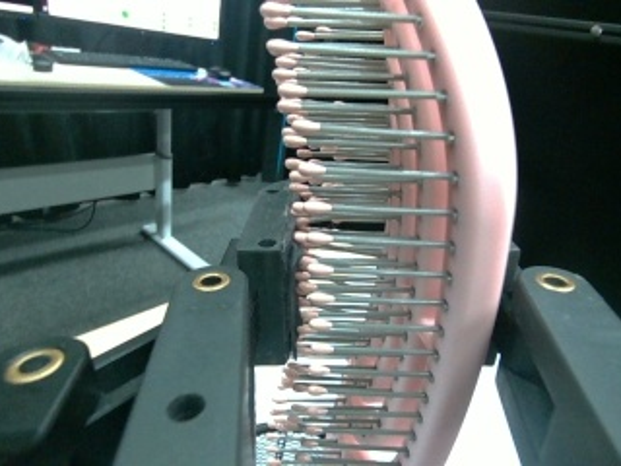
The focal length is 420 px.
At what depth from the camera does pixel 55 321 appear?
1.338 metres

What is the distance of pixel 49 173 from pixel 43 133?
0.519ft

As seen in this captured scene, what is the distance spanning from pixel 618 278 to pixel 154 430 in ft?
3.757

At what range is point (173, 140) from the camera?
2167 mm

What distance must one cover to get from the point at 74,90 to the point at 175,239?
977 millimetres

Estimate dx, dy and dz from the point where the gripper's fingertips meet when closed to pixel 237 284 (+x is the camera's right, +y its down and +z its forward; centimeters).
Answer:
(-2.9, 0.7, -3.4)

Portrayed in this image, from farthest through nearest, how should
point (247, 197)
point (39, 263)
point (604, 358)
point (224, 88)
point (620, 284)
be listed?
1. point (247, 197)
2. point (39, 263)
3. point (224, 88)
4. point (620, 284)
5. point (604, 358)

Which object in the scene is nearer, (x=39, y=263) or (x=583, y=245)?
(x=583, y=245)

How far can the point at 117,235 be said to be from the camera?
6.119ft

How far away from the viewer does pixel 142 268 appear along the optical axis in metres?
1.657

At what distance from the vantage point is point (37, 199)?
4.956ft

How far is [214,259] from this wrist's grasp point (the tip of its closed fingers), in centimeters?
168.0

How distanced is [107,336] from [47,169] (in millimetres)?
1348

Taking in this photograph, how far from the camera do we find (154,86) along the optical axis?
1.089 m

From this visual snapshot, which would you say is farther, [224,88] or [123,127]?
[123,127]

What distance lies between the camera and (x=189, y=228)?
195.5 centimetres

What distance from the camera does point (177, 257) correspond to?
1.717 meters

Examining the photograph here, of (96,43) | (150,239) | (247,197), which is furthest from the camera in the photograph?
(247,197)

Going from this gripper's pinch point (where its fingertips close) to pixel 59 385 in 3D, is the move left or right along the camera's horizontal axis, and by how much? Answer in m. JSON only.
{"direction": "left", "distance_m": 0.049}

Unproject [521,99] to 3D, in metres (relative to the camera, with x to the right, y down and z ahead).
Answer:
(0.512, -0.323, 0.994)

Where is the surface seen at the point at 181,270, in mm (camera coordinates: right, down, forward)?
(-504, 149, 1684)

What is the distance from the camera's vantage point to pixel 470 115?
69mm

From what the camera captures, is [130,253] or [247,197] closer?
[130,253]

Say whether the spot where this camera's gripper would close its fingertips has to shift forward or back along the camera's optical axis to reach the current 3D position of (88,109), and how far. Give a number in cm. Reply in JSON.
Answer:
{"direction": "forward", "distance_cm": 84.3}

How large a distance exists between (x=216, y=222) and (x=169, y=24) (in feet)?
2.884

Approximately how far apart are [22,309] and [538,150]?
157.0cm

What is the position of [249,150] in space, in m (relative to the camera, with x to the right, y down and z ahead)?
(-0.352, -0.481, 2.477)
